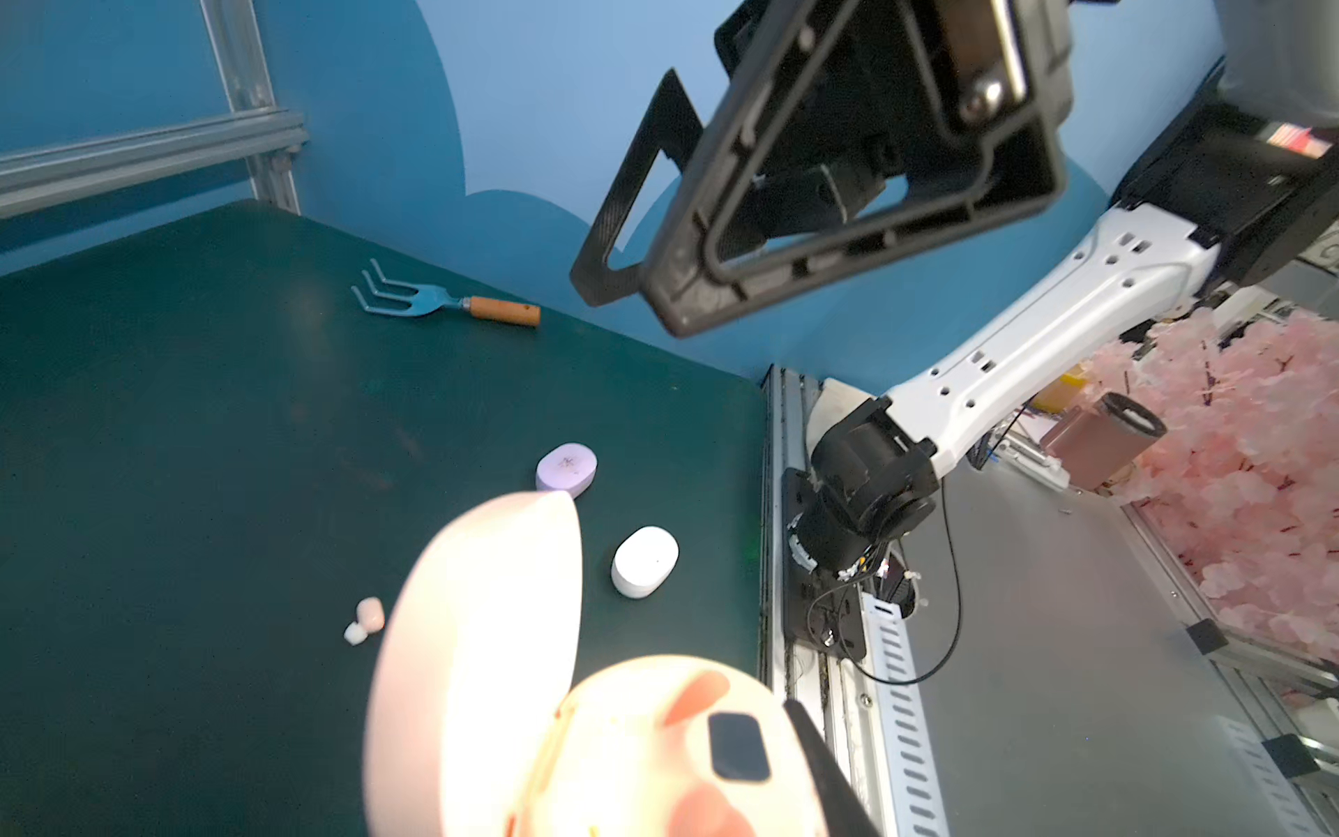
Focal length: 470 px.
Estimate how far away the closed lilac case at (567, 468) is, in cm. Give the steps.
Real span: about 4.9 cm
Endpoints: (539, 462), (594, 475)
Span in the image = sqrt((594 - 539)^2 + (475 - 462)^2) = 57 px
Distance = focal length * real span / span in the image = 470 * 4.9 / 57 = 40.4 cm
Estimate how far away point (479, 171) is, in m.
0.59
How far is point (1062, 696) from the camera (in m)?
0.43
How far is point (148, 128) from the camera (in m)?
0.48
